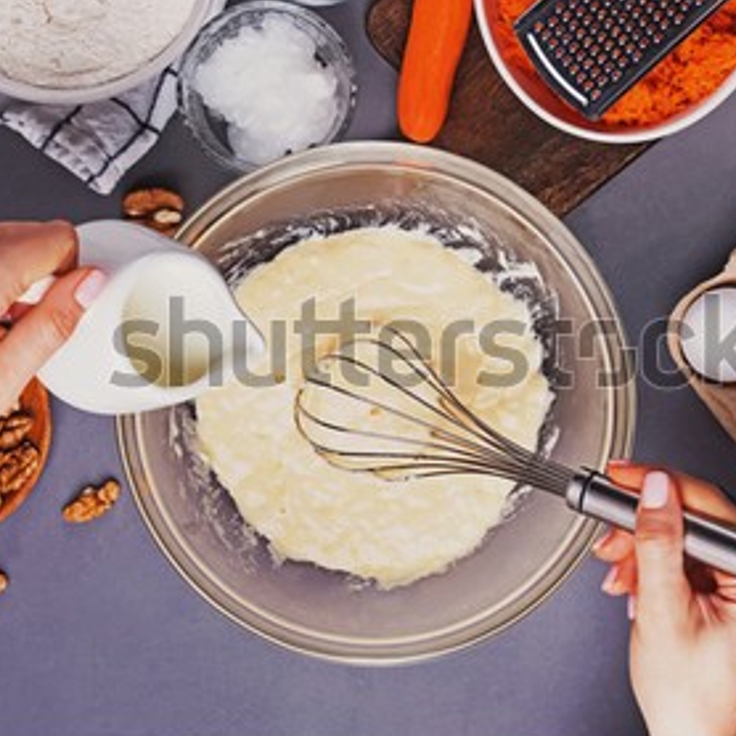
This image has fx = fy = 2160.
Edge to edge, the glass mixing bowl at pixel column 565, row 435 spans 9.2 inches.
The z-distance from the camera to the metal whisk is 38.4 inches.
